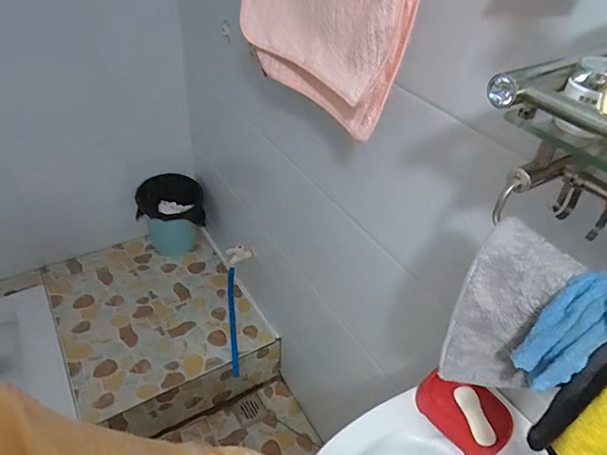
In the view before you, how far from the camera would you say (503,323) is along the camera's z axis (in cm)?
43.3

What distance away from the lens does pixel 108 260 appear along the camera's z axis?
1800mm

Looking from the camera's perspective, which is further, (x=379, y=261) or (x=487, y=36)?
(x=379, y=261)

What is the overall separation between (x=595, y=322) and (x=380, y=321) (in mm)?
1299

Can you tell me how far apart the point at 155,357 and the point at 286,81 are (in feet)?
3.516

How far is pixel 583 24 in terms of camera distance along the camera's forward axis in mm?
452

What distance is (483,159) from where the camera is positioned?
59.8cm

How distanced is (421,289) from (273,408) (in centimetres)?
66.0

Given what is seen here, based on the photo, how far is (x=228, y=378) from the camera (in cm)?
150.1

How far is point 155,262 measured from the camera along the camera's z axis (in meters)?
1.802

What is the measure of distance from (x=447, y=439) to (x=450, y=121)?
460 millimetres

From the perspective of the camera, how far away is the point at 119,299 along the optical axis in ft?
5.446

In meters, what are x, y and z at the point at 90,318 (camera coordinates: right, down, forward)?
(-0.762, 0.326, 1.603)

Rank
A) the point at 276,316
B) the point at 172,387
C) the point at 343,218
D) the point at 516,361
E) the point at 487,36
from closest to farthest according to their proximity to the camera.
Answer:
the point at 516,361 < the point at 487,36 < the point at 172,387 < the point at 343,218 < the point at 276,316

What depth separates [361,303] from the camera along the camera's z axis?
163.7cm

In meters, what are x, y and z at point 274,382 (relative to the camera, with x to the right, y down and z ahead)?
(-0.107, 0.572, 1.647)

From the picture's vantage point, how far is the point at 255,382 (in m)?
1.593

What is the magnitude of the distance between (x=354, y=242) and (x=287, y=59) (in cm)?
96.7

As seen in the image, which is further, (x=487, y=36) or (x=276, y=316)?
(x=276, y=316)

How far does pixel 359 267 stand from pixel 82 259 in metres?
1.116

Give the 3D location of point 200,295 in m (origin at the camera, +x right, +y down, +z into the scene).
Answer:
(-0.389, 0.255, 1.690)

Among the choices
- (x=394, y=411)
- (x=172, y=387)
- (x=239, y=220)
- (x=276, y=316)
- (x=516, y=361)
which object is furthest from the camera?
(x=239, y=220)

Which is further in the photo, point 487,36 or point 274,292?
point 274,292
